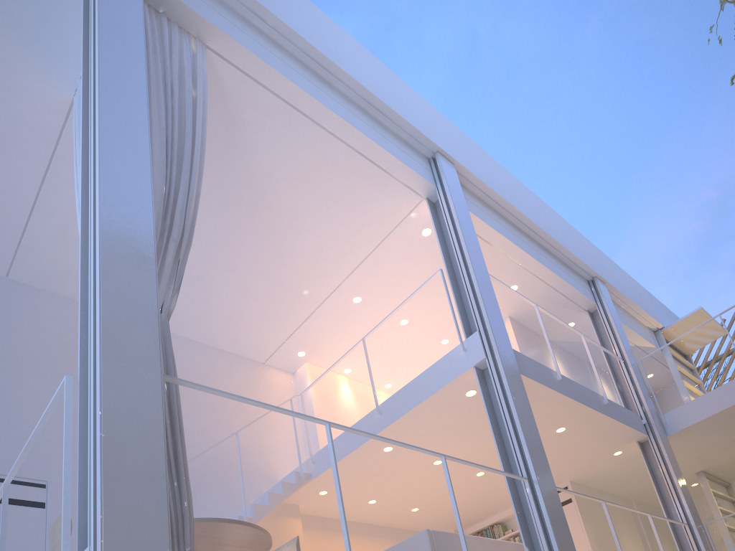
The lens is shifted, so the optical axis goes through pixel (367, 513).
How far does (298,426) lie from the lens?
4531 millimetres

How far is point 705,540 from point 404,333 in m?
2.55

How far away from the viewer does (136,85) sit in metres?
1.85

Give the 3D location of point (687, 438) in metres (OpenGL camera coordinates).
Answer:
(2.33, 0.54, -4.30)

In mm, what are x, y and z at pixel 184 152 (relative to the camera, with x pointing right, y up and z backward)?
(-646, 1274, -2087)

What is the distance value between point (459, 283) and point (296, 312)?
1.33 meters

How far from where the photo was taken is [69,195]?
9.89ft

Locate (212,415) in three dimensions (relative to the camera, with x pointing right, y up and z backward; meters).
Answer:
(-1.06, 0.66, -4.01)

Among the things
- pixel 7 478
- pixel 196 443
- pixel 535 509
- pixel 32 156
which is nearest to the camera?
pixel 7 478

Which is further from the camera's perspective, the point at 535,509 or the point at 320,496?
the point at 320,496

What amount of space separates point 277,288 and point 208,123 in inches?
44.6

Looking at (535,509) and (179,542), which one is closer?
(179,542)

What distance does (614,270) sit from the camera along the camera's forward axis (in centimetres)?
496

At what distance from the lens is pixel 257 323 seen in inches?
162

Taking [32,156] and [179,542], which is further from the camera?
[32,156]

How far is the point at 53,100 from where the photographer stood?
2594 millimetres

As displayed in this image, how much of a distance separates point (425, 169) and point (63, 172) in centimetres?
189

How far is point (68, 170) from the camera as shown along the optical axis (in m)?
2.89

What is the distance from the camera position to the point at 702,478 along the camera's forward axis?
16.3 ft

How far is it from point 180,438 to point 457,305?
201 cm

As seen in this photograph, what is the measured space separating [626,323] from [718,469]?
1.47m

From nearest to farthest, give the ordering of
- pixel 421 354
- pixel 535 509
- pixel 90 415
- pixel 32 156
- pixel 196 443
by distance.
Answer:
pixel 90 415
pixel 535 509
pixel 32 156
pixel 196 443
pixel 421 354

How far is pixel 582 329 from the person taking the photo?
4842 millimetres
